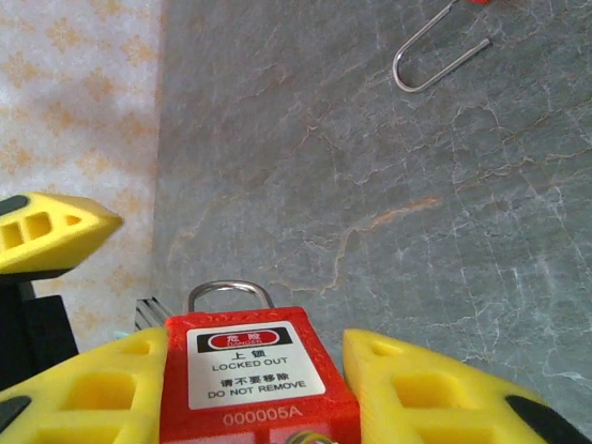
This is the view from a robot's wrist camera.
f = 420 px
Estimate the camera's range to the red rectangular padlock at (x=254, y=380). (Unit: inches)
3.2 inches

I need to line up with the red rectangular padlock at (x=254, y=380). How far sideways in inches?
left 0.1 inches

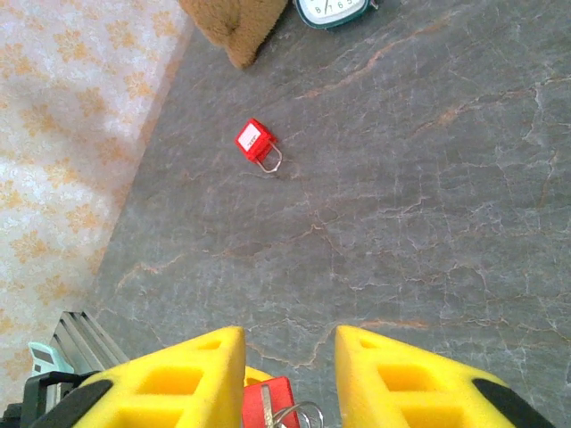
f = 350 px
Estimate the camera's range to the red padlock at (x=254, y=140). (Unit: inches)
16.0 inches

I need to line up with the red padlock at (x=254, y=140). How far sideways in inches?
left 1.6 inches

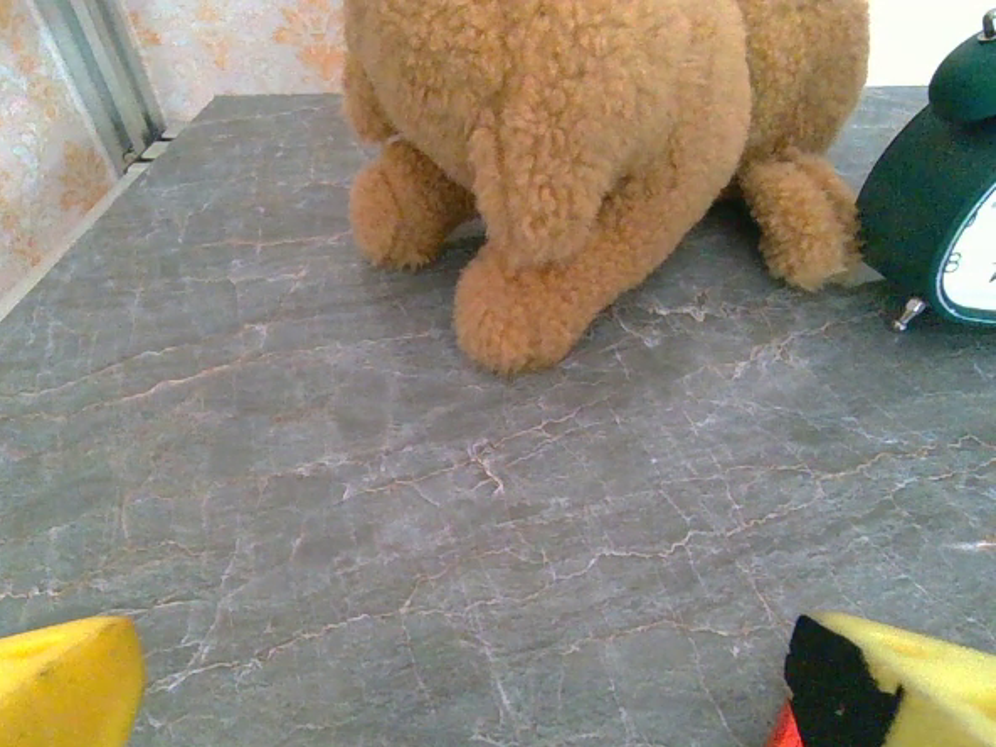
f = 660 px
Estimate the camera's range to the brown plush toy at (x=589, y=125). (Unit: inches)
7.0 inches

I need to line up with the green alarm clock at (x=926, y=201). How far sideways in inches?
right 6.0 inches

